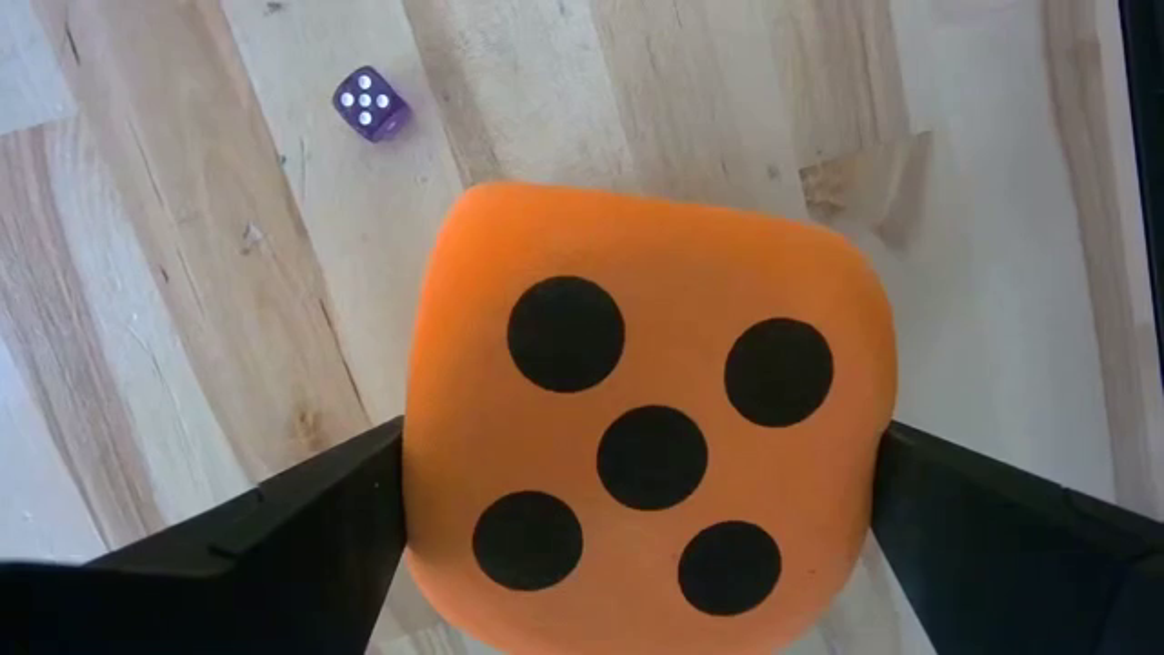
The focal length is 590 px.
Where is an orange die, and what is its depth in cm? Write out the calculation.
Location: (648, 463)
Endpoints: (407, 403), (873, 462)
Apparent size = sqrt((873 - 407)^2 + (462 - 403)^2) = 470 px
Real size: about 7.5 cm
Depth = focal length * real size / apparent size = 590 * 7.5 / 470 = 9.4 cm
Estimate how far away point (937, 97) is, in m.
0.16
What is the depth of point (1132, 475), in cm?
18.5
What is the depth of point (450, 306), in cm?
8.8
